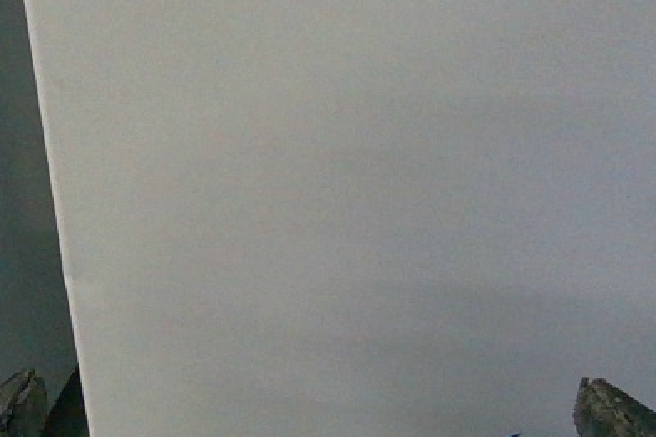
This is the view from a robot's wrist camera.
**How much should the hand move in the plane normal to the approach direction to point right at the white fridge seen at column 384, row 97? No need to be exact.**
right 1 inch, then up 1 inch

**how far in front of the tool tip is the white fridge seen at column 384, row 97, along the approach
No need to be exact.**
3 inches

